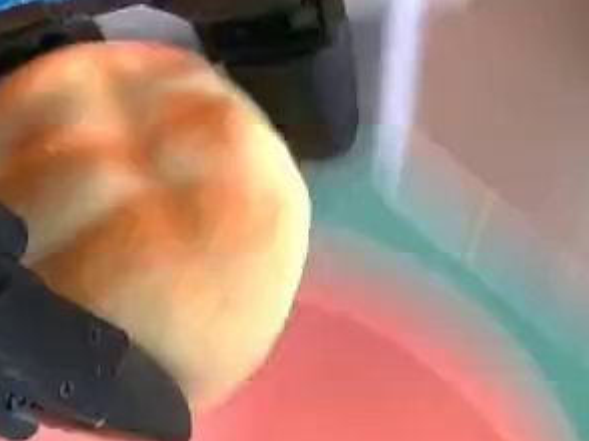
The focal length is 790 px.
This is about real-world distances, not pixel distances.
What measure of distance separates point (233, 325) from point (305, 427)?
4.17 inches

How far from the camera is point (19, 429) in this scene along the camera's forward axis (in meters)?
0.092

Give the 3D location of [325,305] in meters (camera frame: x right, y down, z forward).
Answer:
(0.008, 0.025, 0.234)

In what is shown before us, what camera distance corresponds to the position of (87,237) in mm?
118

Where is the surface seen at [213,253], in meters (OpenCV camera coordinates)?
(-0.013, 0.005, 0.129)

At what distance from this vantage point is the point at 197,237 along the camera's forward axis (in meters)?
0.128

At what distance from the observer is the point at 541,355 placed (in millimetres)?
330

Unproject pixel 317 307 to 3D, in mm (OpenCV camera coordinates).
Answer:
(6, 25, 234)

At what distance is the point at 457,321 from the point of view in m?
0.344

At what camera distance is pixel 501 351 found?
13.06 inches

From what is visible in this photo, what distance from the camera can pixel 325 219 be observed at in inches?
15.23

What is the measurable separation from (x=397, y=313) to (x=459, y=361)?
0.071 ft

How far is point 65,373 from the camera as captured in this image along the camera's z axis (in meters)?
0.096

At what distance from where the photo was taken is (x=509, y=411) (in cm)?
20.3
